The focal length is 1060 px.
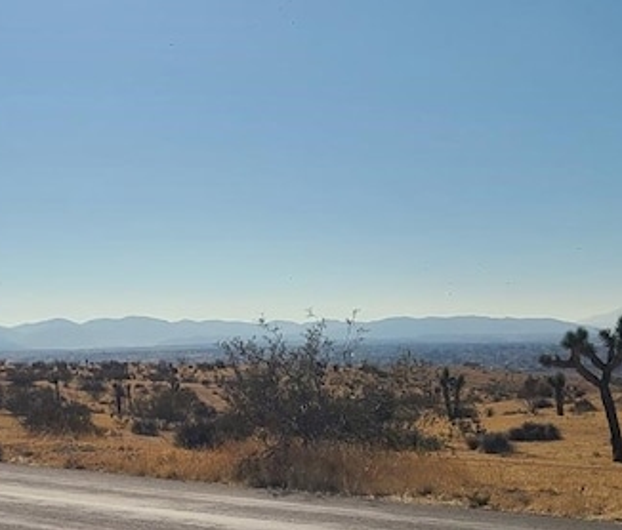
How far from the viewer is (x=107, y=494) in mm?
18541

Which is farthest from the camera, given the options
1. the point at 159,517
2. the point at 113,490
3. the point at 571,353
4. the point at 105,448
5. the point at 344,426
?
the point at 571,353

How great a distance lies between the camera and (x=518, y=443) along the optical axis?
127ft

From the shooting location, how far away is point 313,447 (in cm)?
2302

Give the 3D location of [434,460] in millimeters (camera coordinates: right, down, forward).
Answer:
(2474, 3956, 21446)

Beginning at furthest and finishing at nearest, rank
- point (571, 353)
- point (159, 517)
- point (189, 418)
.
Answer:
point (189, 418) → point (571, 353) → point (159, 517)

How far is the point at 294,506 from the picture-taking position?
17.1m

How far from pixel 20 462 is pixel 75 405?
1969 cm

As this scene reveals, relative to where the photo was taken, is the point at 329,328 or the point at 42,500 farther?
the point at 329,328

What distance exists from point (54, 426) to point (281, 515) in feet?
82.6

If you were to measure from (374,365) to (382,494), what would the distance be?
9.85 meters

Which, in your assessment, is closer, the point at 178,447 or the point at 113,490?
the point at 113,490

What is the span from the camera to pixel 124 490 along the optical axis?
62.8 feet

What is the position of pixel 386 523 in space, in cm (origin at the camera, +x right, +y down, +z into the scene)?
(106, 367, 1496)

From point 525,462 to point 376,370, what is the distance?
19.6 ft

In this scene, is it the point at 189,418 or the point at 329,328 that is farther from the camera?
the point at 189,418

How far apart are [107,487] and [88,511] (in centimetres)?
352

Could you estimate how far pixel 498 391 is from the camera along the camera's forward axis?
79792mm

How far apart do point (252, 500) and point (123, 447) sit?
14.8m

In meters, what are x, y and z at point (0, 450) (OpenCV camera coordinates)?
(-8.11, 4.87, 27.17)

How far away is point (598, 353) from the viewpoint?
37312 mm

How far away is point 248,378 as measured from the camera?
2561 cm

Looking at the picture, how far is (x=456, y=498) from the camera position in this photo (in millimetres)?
18089
